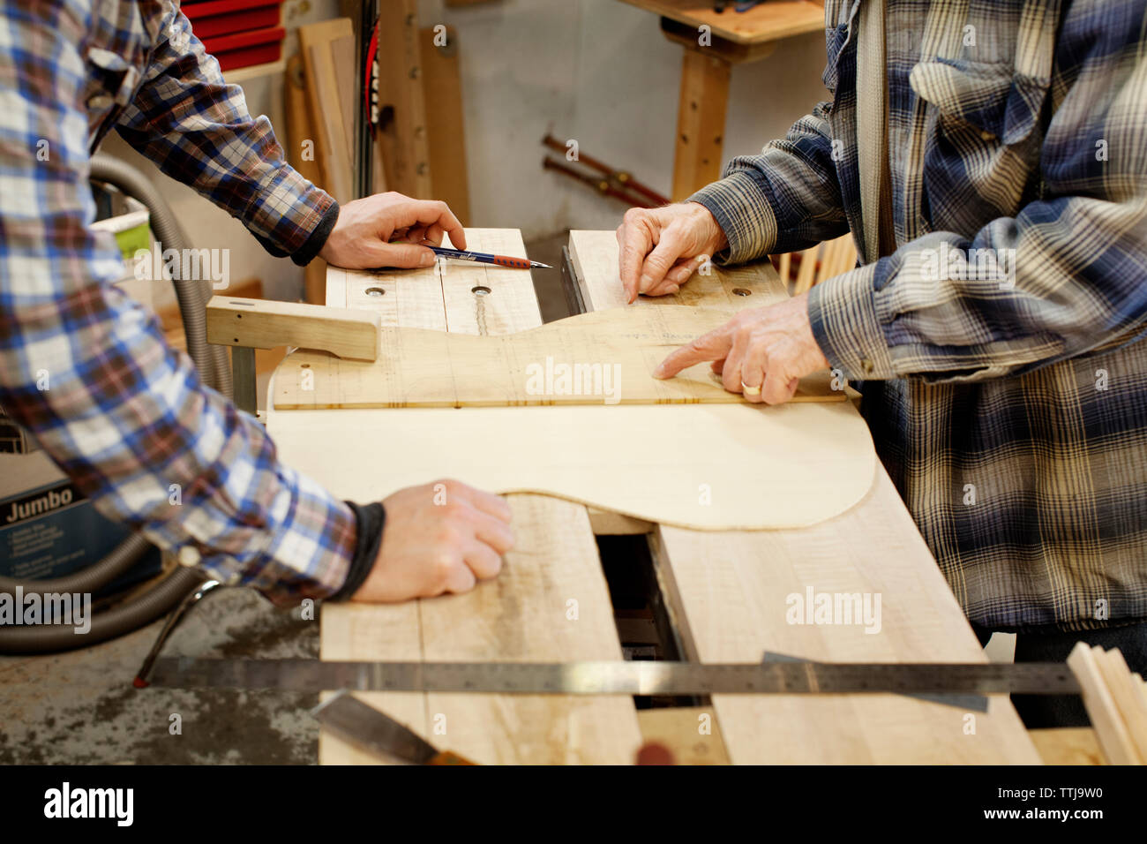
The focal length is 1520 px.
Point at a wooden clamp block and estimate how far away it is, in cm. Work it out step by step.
Pixel: (285, 331)
Edge pixels: (209, 338), (378, 328)
Apparent size = √((378 - 209)² + (338 - 328)²) = 169 px
Physical size ≈ 14.2 cm
Depth = focal length · physical size / apparent size = 1520 · 14.2 / 169 = 127.7 cm
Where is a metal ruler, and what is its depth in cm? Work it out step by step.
Pixel: (627, 678)
Edge pixels: (153, 671), (1075, 684)
Apparent size = √((1075 - 153)² + (684 - 671)²) = 922 px
Physical size ≈ 61.7 cm
Depth = focal length · physical size / apparent size = 1520 · 61.7 / 922 = 101.7 cm
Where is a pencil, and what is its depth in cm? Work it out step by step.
Pixel: (490, 259)
Edge pixels: (429, 247), (553, 267)
Apparent size = √((553 - 429)² + (267 - 247)²) = 126 px
Physical size ≈ 12.1 cm
Depth = focal length · physical size / apparent size = 1520 · 12.1 / 126 = 146.0 cm
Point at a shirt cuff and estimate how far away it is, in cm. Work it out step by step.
Pixel: (851, 325)
Edge pixels: (835, 277), (870, 380)
Apparent size = √((870 - 835)² + (380 - 277)²) = 109 px
Physical size ≈ 8.5 cm
Depth = focal length · physical size / apparent size = 1520 · 8.5 / 109 = 118.5 cm
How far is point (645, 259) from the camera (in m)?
1.413
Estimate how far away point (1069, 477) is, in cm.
123.4
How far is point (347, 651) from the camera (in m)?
1.034
